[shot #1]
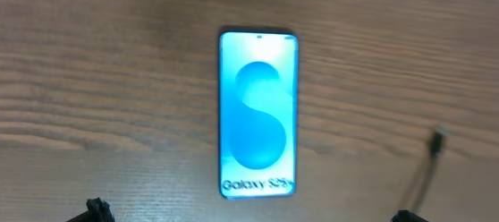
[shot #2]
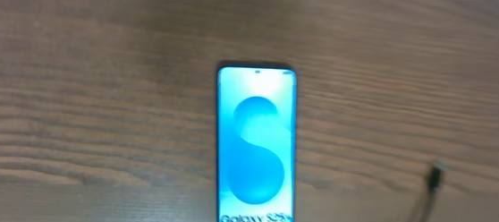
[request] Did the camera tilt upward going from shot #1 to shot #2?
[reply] yes
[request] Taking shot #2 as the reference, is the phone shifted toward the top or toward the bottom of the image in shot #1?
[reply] toward the top
